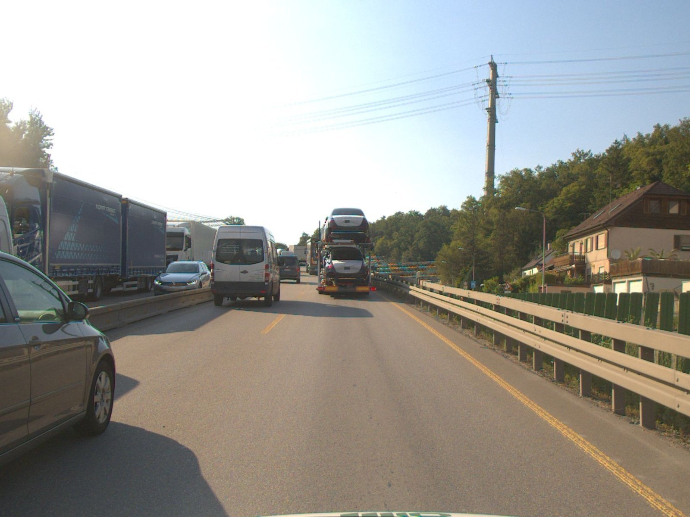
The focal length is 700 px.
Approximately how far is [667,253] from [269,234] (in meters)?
36.9

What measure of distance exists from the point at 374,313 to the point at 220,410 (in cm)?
1377

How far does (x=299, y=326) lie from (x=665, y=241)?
1972 inches

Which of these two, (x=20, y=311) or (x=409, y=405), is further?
(x=409, y=405)

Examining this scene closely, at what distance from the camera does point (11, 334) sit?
4.55 meters

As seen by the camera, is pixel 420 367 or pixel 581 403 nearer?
pixel 581 403

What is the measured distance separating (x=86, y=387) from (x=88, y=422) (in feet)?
1.23

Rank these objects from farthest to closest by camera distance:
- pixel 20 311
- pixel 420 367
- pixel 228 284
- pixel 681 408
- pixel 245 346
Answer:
pixel 228 284 → pixel 245 346 → pixel 420 367 → pixel 681 408 → pixel 20 311

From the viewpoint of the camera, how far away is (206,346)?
41.4 feet

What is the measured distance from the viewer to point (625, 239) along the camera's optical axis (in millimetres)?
57883

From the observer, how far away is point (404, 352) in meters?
11.7

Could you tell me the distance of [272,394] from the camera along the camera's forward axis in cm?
812

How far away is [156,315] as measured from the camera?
62.1 feet

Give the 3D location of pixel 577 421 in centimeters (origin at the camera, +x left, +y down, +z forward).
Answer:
(-226, 151, 673)

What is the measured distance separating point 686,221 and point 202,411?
59.3 m

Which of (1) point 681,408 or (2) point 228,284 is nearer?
(1) point 681,408

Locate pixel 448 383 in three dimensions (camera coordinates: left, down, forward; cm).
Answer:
(-130, 150, 875)

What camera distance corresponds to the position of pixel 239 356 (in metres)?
11.3

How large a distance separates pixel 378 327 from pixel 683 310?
287 inches

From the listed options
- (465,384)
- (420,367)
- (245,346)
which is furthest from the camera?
(245,346)

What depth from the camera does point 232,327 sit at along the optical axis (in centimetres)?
1606

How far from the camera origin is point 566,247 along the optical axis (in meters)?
73.2

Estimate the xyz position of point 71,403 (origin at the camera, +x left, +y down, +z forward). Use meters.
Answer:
(2.12, 1.07, 5.44)
